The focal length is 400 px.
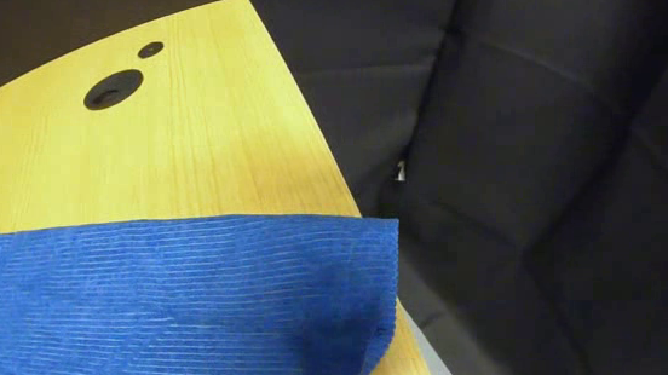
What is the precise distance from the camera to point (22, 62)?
327mm

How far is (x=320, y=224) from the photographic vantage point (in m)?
0.18

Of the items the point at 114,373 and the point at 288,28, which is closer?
the point at 114,373

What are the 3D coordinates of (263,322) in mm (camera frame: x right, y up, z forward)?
(-29, -63, 151)

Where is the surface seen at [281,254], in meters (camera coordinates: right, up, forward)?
(-0.024, -0.034, 0.172)

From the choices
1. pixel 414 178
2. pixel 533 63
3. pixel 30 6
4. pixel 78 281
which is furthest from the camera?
pixel 414 178

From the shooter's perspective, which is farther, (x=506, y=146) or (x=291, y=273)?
(x=506, y=146)

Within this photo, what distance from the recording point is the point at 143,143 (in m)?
0.24

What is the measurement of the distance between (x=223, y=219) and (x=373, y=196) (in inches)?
24.09

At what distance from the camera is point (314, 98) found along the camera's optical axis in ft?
1.73

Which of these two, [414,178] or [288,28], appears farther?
[414,178]

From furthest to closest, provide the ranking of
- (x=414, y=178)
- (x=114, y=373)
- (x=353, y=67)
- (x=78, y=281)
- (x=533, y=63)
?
1. (x=414, y=178)
2. (x=353, y=67)
3. (x=533, y=63)
4. (x=78, y=281)
5. (x=114, y=373)

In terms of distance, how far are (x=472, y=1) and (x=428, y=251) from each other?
1.609 ft

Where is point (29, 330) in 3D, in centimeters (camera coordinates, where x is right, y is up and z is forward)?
(-15.8, -7.8, 14.2)

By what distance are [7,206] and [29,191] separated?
0.02 metres

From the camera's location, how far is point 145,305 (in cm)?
15.5

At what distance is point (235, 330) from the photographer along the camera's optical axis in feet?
0.48

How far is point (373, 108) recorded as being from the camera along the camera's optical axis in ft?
1.88

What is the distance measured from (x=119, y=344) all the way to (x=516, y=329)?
1.959 ft

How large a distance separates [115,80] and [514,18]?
1.452 feet

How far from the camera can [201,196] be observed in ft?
0.68

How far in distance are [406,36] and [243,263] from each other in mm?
439

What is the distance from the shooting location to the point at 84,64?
12.81 inches
